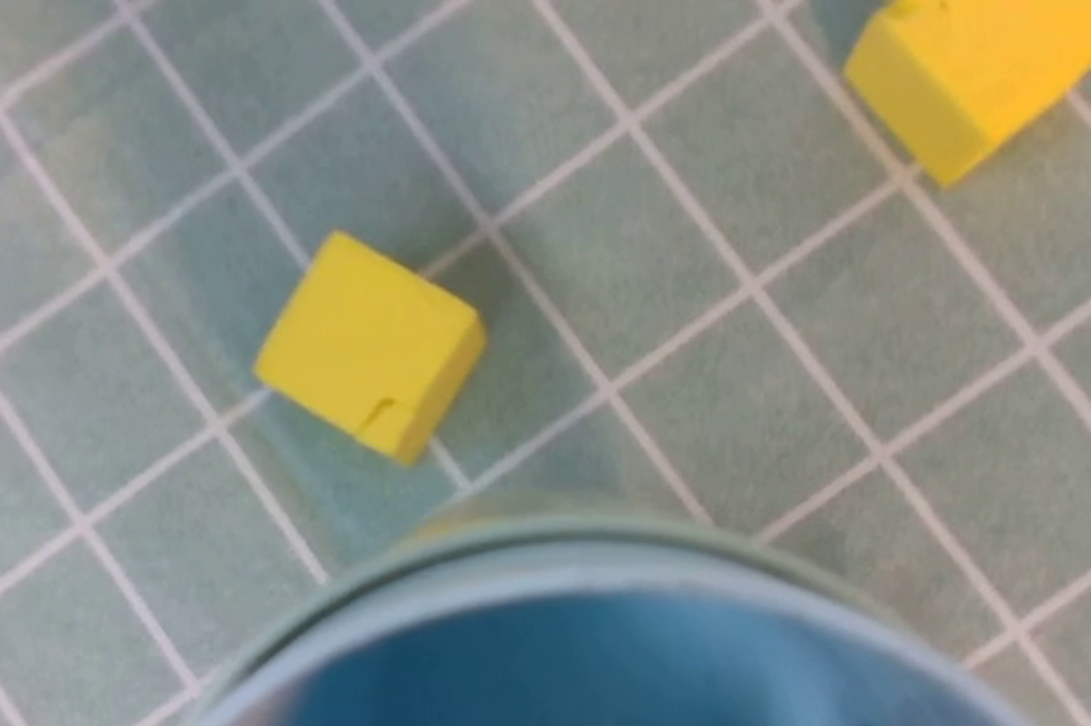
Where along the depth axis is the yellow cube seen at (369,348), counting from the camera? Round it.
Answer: 25 centimeters
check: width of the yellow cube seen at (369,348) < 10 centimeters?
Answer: Yes
